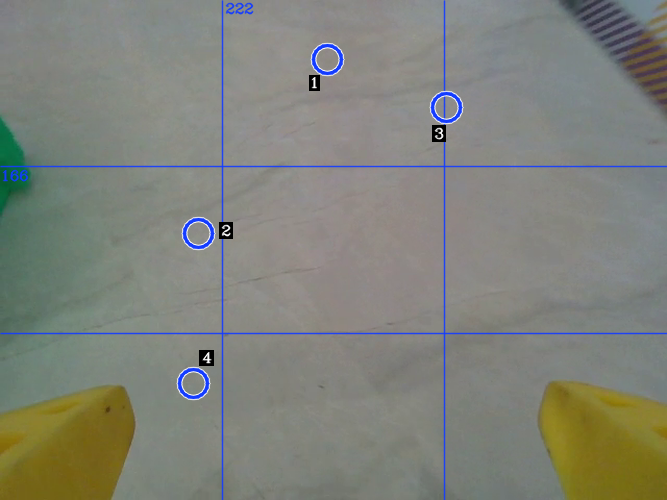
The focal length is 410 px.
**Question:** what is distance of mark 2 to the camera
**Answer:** 197 millimeters

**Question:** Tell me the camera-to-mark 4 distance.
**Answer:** 156 millimeters

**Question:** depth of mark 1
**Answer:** 286 millimeters

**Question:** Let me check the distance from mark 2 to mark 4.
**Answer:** 73 millimeters

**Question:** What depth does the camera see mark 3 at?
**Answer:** 258 millimeters

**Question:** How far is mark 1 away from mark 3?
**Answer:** 91 millimeters

